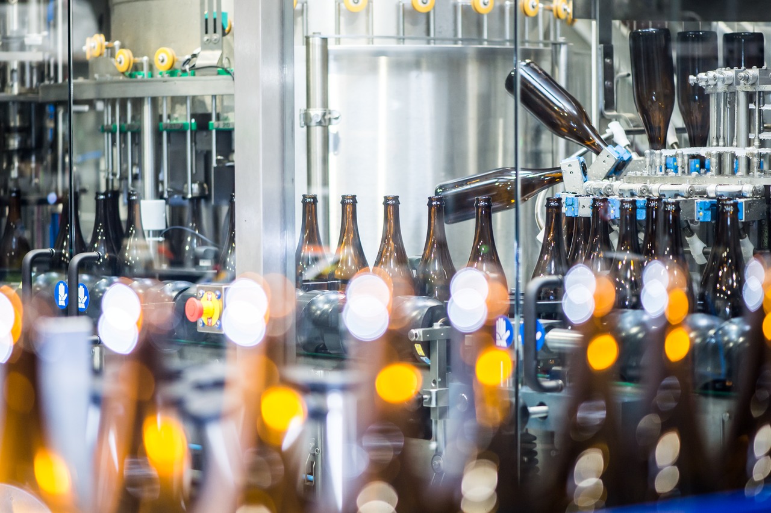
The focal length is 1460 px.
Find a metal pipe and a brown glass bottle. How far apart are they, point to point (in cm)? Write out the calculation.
Metal pipe: pixel (318, 129), depth: about 322.0 cm
Brown glass bottle: pixel (493, 189), depth: about 294.9 cm
Offset across the image: about 39.2 cm
Depth offset = 322.0 - 294.9 = 27.1 cm
Total distance = sqrt(offset across the image^2 + depth offset^2) = sqrt(39.2^2 + 27.1^2) = 47.7 cm
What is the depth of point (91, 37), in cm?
401.0
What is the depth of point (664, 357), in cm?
255.3
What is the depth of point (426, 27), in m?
3.595
